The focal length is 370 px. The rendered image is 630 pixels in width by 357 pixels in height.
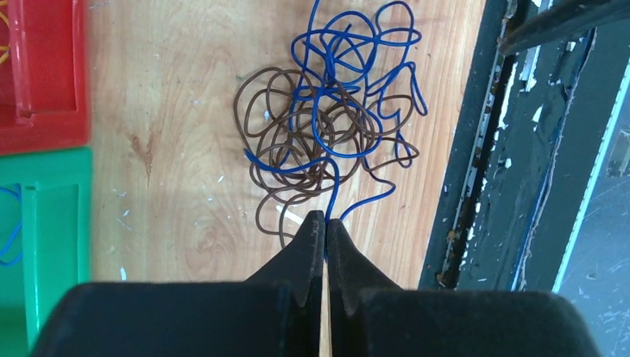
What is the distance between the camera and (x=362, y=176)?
253mm

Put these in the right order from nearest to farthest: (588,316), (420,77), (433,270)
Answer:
(420,77) → (433,270) → (588,316)

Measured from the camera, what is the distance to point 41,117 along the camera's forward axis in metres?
0.146

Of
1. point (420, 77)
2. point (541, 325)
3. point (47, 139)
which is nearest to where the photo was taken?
point (541, 325)

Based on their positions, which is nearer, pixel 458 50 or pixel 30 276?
pixel 30 276

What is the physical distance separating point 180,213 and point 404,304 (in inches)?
8.14

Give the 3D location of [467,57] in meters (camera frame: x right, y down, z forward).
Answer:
(0.105, -0.083, 0.251)

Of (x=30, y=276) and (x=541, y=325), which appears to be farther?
(x=30, y=276)

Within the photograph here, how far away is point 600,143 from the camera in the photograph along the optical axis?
31.4 centimetres

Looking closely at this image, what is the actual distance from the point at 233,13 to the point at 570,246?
1.158 feet

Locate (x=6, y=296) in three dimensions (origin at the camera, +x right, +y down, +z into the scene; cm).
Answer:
(-16.4, 6.3, 20.2)

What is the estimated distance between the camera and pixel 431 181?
272 millimetres

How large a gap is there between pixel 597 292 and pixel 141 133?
1.481ft

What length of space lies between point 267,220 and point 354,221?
61mm

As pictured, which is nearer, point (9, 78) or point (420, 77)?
point (9, 78)

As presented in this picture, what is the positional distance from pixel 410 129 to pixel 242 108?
114 mm

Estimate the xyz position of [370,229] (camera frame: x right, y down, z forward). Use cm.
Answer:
(4.0, 3.6, 26.7)

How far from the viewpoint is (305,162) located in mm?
236

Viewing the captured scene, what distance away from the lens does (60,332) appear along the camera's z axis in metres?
0.032

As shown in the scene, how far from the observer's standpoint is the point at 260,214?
0.237 meters

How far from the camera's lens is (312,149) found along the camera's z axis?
0.765ft

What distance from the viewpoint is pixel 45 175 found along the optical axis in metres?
0.153

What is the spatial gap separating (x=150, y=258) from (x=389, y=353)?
0.724ft
